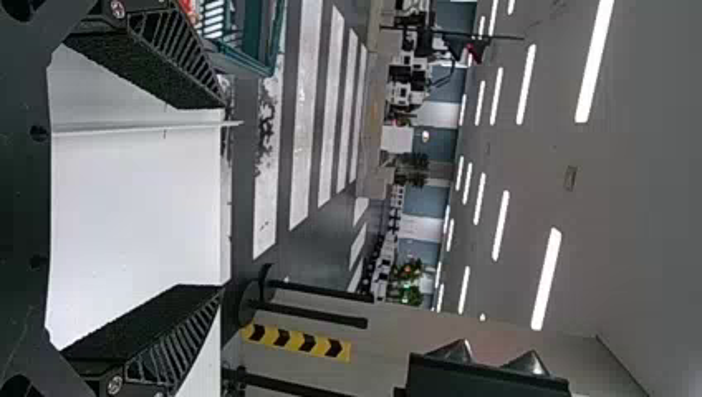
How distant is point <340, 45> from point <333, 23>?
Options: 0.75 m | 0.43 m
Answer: 0.43 m
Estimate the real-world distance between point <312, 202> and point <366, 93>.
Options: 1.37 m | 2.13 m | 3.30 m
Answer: 3.30 m
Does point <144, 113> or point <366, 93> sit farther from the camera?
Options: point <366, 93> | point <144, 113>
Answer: point <366, 93>
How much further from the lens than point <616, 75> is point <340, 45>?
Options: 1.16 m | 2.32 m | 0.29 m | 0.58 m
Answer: 1.16 m
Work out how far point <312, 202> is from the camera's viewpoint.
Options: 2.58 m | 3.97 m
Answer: 3.97 m
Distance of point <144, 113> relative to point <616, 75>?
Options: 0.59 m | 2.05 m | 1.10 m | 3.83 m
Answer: 3.83 m
